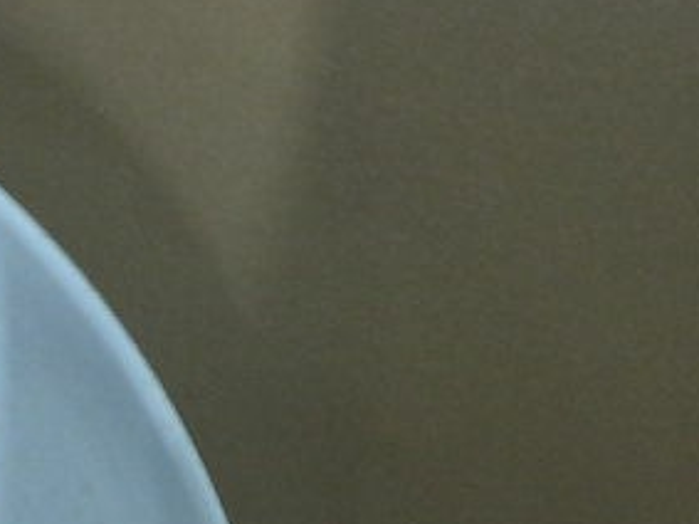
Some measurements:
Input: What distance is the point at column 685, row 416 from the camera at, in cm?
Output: 17.4 cm
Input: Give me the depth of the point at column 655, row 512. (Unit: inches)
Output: 6.9 in
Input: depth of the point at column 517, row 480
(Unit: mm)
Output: 175 mm
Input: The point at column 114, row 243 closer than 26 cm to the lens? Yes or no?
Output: yes
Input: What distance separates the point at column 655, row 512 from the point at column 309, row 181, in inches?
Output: 2.8 in
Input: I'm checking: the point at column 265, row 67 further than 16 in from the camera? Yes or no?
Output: no
